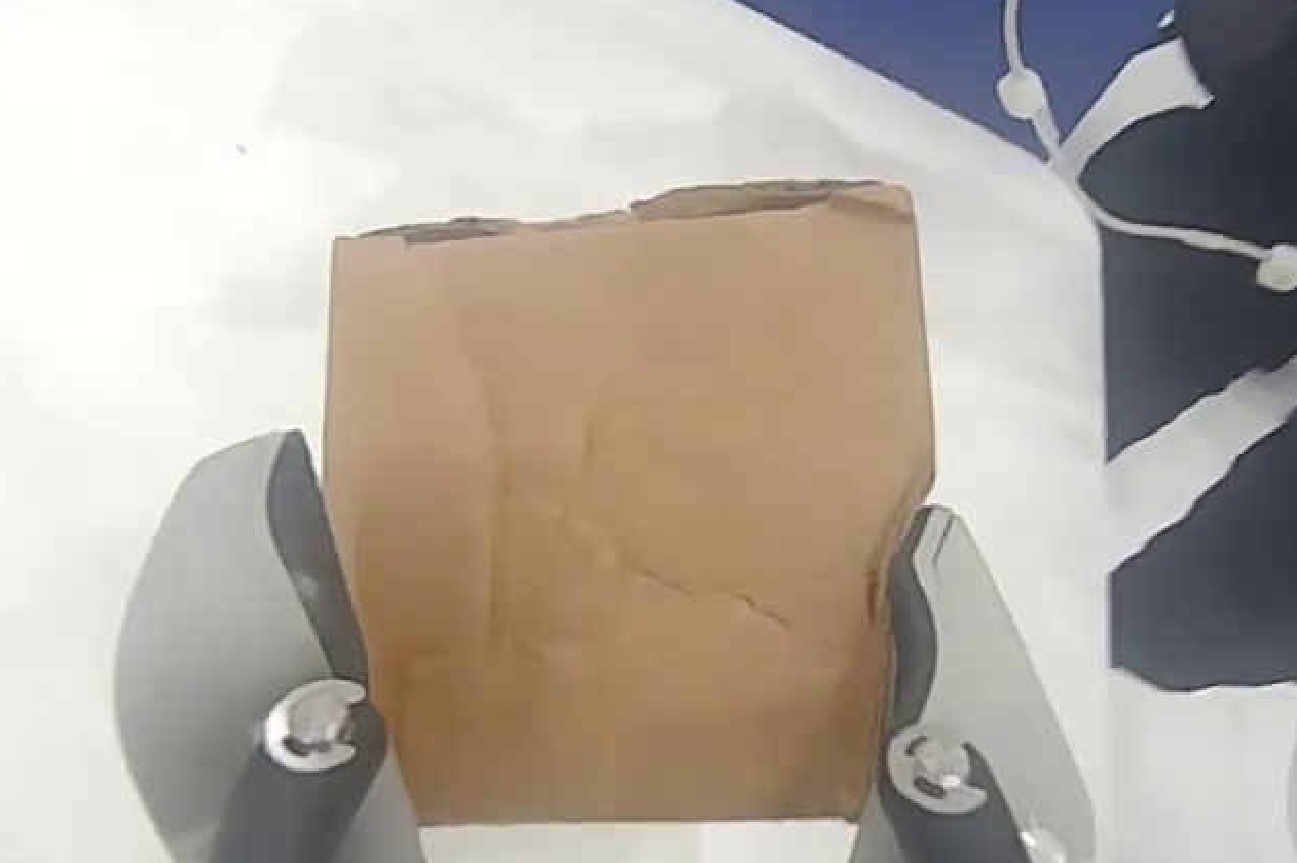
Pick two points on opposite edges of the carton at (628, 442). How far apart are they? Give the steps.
Actual size: about 8.0 cm
Endpoints: (616, 212), (648, 821)
Apparent size = sqrt((648 - 616)^2 + (821 - 212)^2) = 610 px
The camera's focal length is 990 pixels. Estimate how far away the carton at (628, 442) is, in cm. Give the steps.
Distance = focal length * actual size / apparent size = 990 * 8.0 / 610 = 13.0 cm
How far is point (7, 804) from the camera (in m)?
0.211
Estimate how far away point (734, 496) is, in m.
0.125
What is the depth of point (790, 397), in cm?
12.8
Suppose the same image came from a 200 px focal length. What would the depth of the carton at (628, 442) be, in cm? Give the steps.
Distance = focal length * actual size / apparent size = 200 * 8.0 / 610 = 2.6 cm
